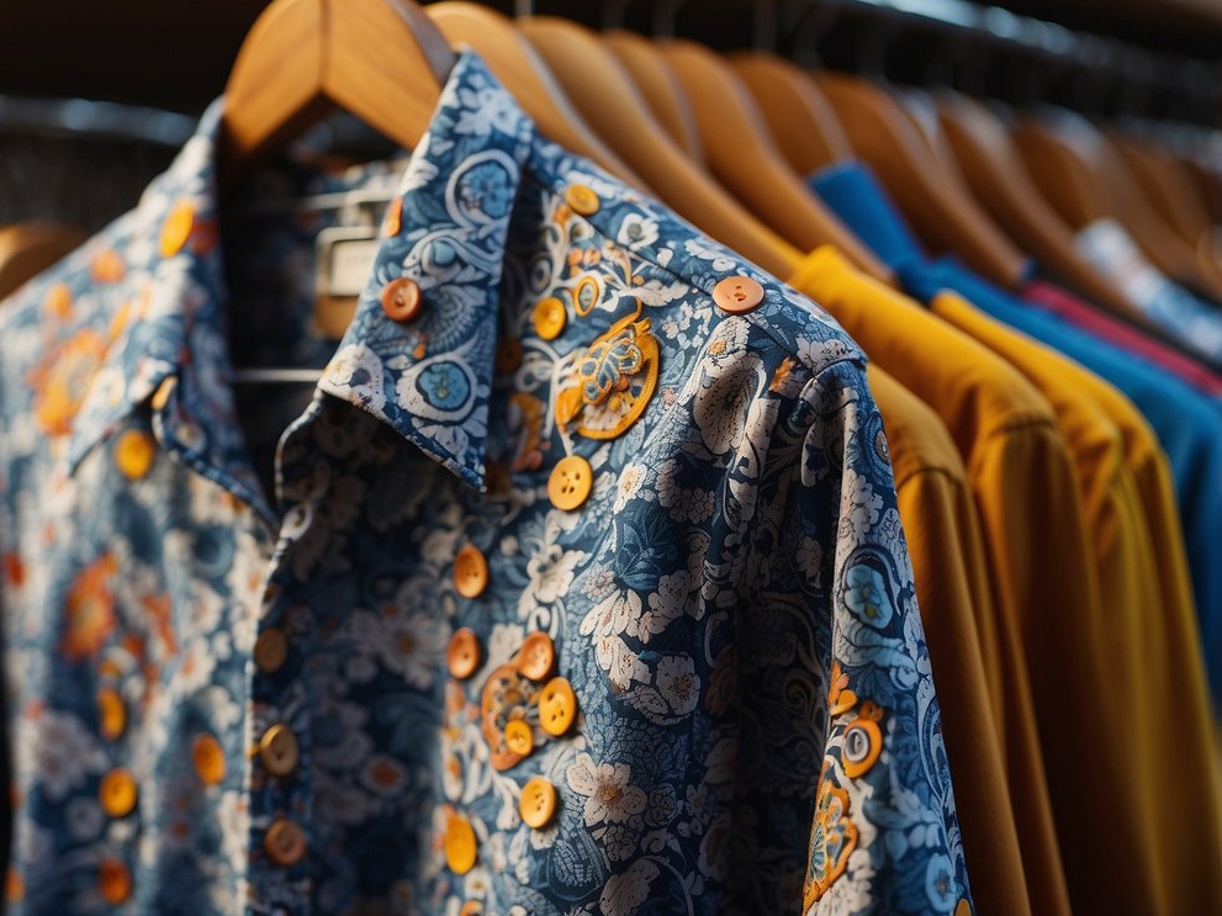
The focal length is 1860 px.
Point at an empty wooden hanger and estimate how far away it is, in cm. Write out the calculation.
Position in the image: (919, 179)
Endpoints: (826, 73), (1012, 285)
Apparent size = √((1012 − 826)² + (285 − 73)²) = 282 px
Physical size ≈ 18.5 cm
Distance from the camera = focal length × physical size / apparent size = 1860 × 18.5 / 282 = 122.0 cm
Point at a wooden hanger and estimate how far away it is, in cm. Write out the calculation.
Position in the image: (650, 142)
Endpoints: (529, 16), (781, 276)
Apparent size = √((781 − 529)² + (276 − 16)²) = 362 px
Physical size ≈ 20.3 cm
Distance from the camera = focal length × physical size / apparent size = 1860 × 20.3 / 362 = 104.3 cm
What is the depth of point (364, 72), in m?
1.002
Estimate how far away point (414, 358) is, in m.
0.965
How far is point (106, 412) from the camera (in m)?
1.036
